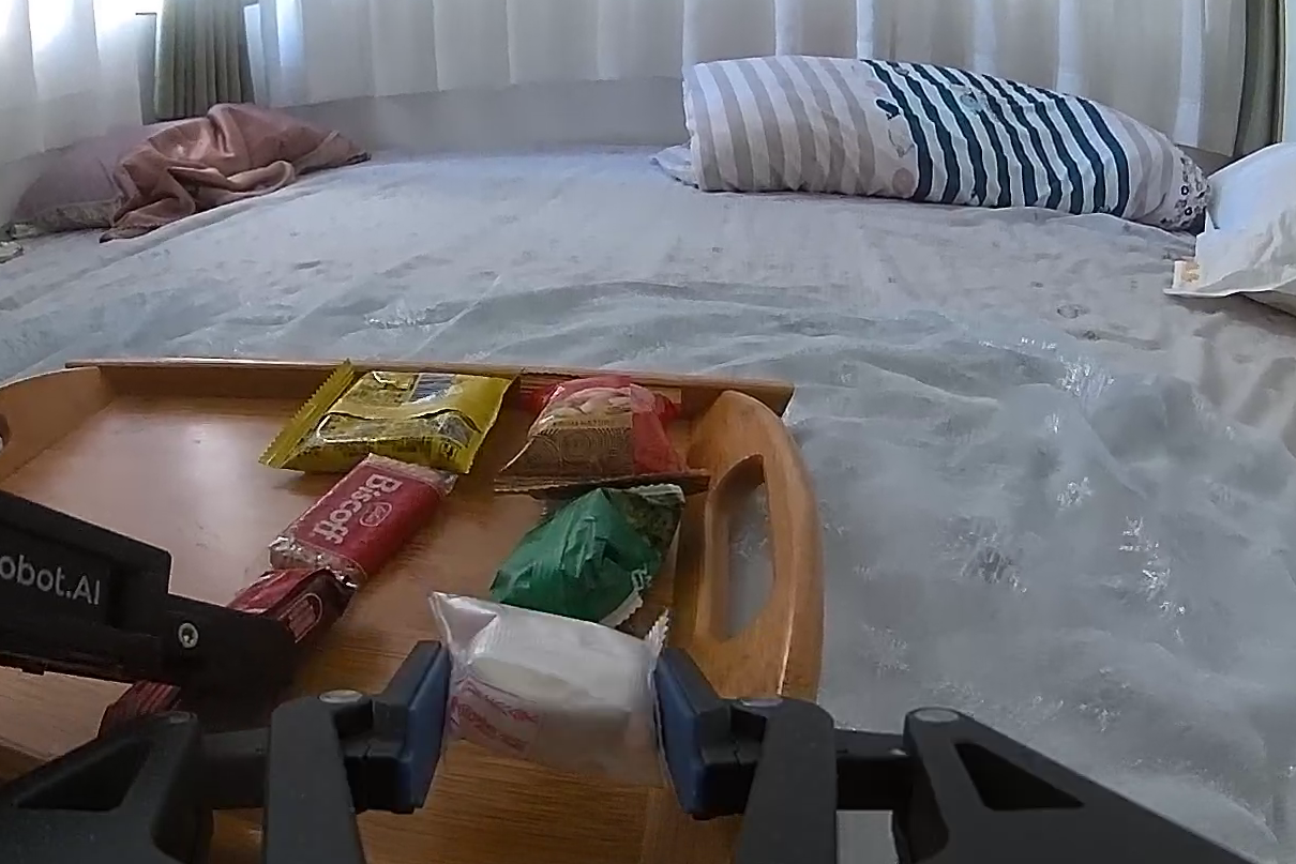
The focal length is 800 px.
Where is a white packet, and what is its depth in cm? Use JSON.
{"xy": [559, 693], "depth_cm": 13.1}
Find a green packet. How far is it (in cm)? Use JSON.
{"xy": [589, 562], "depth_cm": 20.1}
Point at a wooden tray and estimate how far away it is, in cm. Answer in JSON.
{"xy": [148, 451], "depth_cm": 32.0}
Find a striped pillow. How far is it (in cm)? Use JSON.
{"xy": [862, 127], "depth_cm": 99.1}
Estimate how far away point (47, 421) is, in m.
0.336
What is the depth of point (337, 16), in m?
1.507
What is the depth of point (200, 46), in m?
1.402
